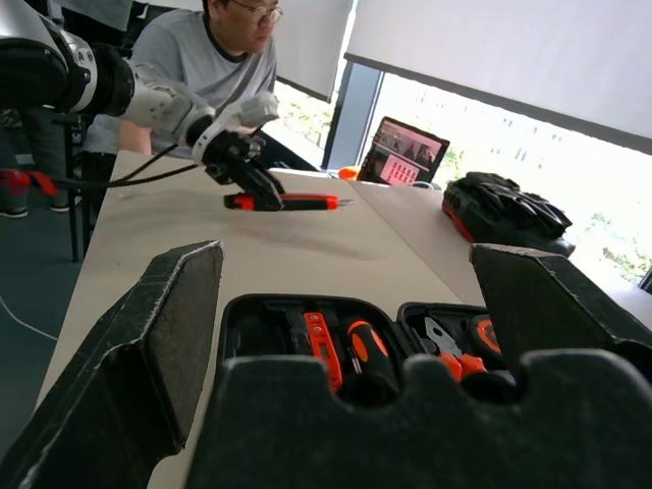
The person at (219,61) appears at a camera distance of 100.3 cm.
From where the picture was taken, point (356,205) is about 65.7 cm away.
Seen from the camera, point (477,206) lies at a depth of 59.4 cm.
